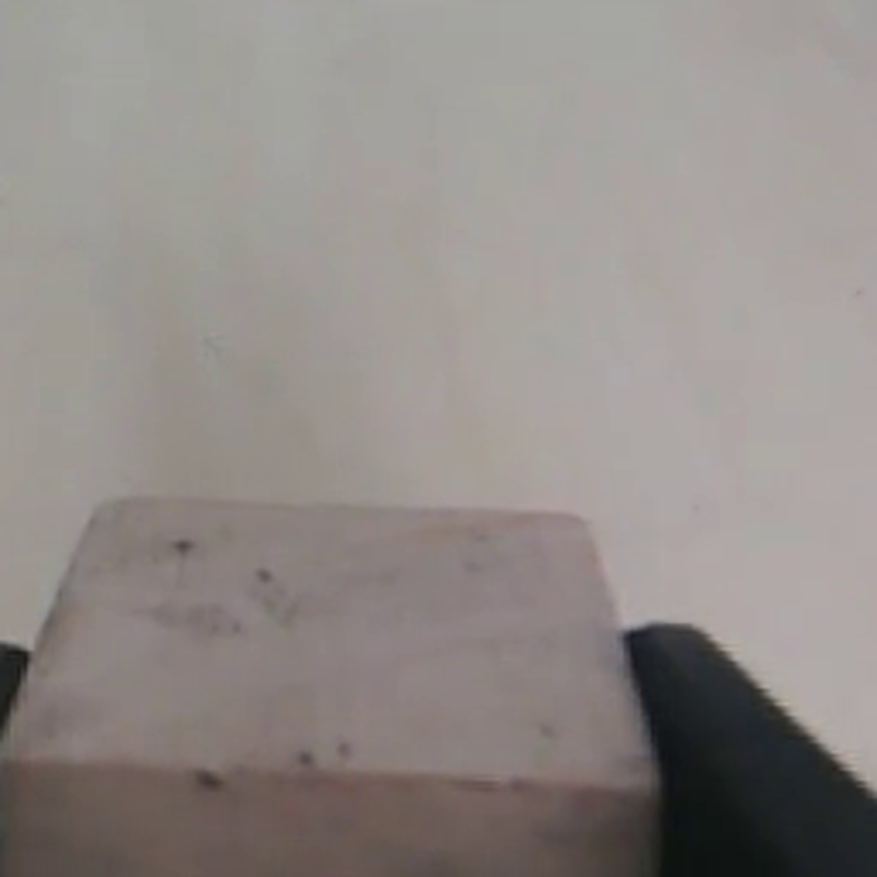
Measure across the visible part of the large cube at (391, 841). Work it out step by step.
Actual span ~ 3.8 cm
Endpoints: (5, 841), (652, 841)
Span in the image = 652 - 5 = 647 px
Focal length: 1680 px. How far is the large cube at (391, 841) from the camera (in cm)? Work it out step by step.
Depth = focal length * actual span / span in the image = 1680 * 3.8 / 647 = 9.9 cm
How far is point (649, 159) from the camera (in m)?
0.601
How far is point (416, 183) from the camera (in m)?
0.592
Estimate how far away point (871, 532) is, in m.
0.453
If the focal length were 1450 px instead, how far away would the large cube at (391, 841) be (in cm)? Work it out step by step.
Depth = focal length * actual span / span in the image = 1450 * 3.8 / 647 = 8.5 cm
